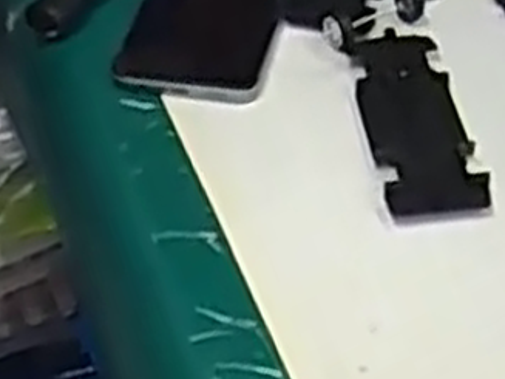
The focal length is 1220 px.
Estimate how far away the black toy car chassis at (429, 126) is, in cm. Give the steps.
Edge pixels: (390, 31), (446, 218)
Physical span: about 9.3 cm
Span in the image = sqrt((446 - 390)^2 + (218 - 31)^2) = 195 px
Depth = focal length * physical span / span in the image = 1220 * 9.3 / 195 = 58.2 cm
